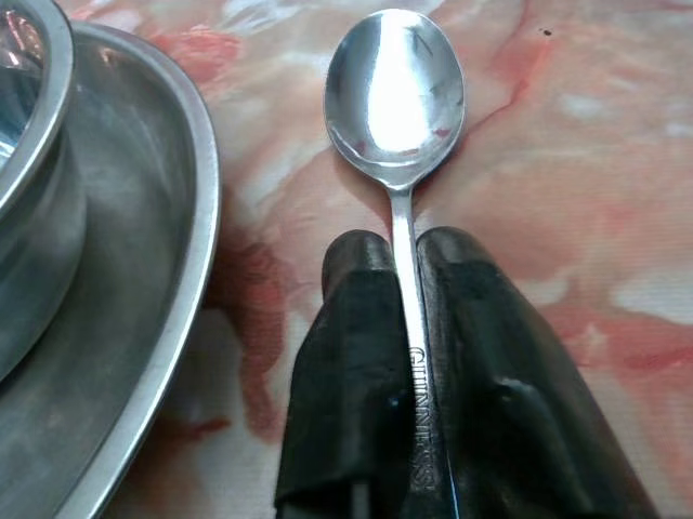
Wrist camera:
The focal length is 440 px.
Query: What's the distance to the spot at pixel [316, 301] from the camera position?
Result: I'd say 10.2 cm.
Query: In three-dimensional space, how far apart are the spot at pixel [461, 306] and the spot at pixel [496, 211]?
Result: My estimate is 5.2 cm.
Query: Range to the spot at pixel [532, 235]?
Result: Estimated at 10.7 cm.
